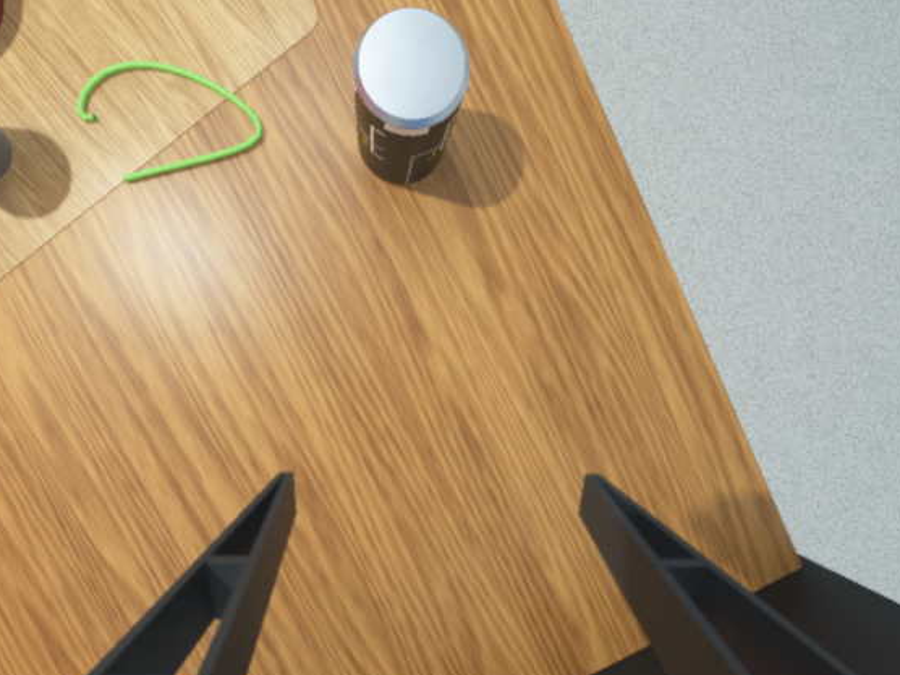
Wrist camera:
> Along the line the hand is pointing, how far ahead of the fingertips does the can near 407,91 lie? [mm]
238 mm
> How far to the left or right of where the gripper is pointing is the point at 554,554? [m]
right 0.137 m
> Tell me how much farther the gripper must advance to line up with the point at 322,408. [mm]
279 mm
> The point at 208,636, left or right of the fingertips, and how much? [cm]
left 17.9 cm
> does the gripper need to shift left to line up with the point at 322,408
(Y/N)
Y
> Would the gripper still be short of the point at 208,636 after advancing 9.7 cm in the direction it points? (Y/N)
Y
